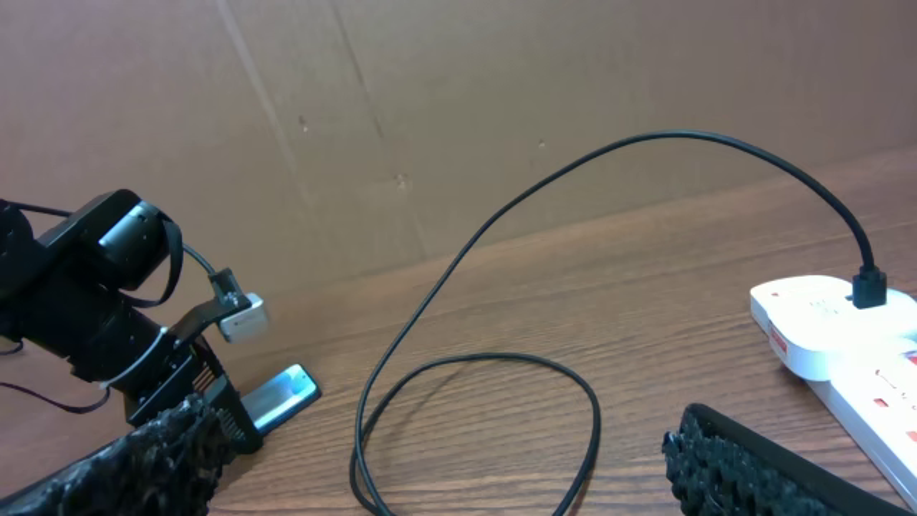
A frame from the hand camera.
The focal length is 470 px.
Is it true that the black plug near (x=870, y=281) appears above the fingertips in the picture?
Yes.
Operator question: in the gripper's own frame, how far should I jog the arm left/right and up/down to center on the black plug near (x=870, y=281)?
You'd move 242 millimeters right and 54 millimeters down.
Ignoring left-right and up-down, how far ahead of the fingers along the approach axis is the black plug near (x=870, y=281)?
About 168 millimeters along the axis.
